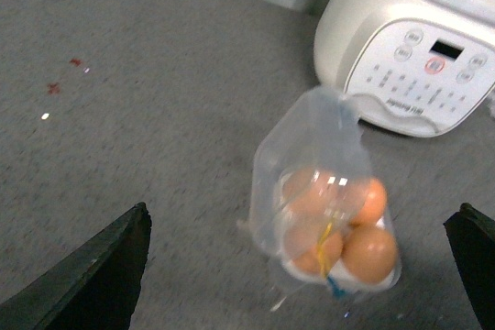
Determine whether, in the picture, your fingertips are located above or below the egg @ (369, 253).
Above.

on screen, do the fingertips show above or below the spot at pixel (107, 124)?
Below.

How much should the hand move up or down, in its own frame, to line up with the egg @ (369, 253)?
Down by 12.6 centimetres.

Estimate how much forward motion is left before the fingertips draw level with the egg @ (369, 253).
Approx. 10.3 centimetres.

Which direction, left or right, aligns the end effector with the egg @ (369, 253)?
Right.

